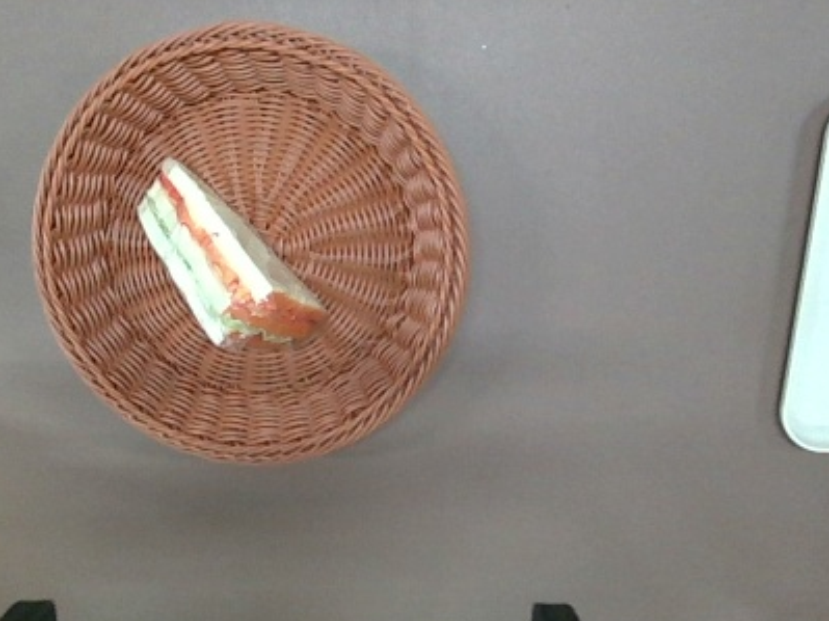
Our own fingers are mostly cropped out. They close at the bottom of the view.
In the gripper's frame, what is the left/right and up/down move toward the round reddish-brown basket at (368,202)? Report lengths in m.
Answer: 0.020 to the right; 0.093 up
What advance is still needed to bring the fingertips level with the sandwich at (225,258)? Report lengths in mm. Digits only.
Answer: 341
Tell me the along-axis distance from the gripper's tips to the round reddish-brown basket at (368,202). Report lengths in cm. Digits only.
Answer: 42.7
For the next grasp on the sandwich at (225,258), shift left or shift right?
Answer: left
